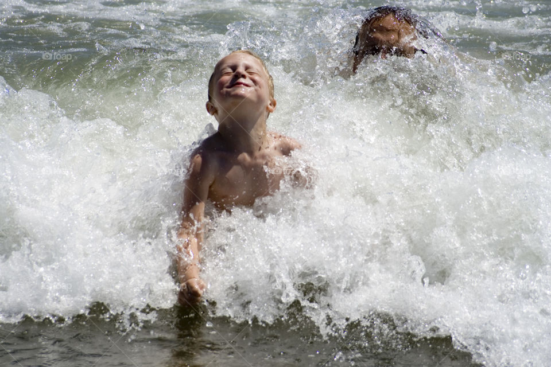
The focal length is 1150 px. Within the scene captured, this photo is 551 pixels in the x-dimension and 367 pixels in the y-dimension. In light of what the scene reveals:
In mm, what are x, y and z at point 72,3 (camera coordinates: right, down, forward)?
(-2758, -2439, 15523)

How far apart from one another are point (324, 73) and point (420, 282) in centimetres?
475

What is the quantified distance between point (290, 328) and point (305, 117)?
127 inches

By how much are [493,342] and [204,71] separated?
5.92 m

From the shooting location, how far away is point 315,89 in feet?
30.7

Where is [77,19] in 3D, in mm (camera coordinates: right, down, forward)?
(-2382, -1974, 13797)

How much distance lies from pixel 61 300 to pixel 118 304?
25cm

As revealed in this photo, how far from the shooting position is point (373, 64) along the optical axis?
9094 millimetres

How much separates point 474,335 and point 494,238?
4.39 feet

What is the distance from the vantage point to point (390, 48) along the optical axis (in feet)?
30.4

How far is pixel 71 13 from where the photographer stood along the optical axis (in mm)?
14422

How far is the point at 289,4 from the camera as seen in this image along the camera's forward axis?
16.6 meters

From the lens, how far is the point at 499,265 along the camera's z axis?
562 centimetres

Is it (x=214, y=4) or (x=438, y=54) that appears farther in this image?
(x=214, y=4)

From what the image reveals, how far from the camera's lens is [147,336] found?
15.5ft

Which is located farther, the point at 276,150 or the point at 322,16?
the point at 322,16

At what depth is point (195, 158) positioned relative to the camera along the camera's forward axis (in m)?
6.25

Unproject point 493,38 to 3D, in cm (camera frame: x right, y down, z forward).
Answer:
(254, -169, 1332)

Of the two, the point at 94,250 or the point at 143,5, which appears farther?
the point at 143,5

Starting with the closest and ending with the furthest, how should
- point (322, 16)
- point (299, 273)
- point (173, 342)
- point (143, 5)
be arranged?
point (173, 342) → point (299, 273) → point (322, 16) → point (143, 5)

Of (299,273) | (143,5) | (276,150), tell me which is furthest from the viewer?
(143,5)

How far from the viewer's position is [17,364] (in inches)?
170

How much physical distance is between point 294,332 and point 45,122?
3.94 m
